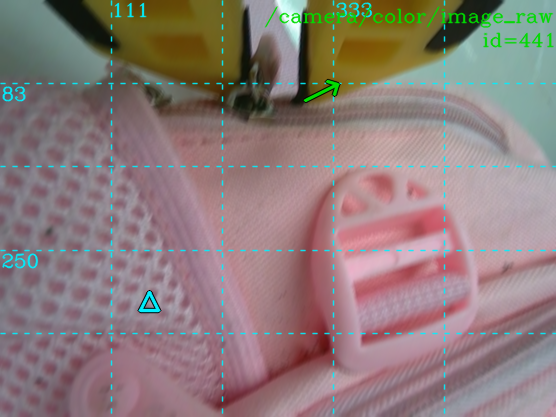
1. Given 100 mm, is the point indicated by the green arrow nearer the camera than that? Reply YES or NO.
YES.
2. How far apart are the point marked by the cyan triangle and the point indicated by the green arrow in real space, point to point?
About 60 mm apart.
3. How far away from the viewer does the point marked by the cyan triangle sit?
Close to 62 mm.
